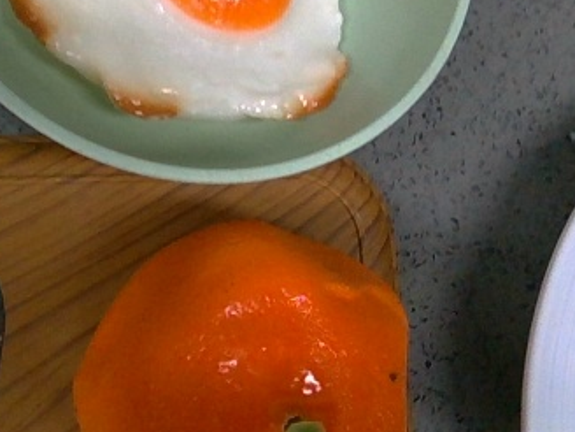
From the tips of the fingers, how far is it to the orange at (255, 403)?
approximately 3.3 centimetres

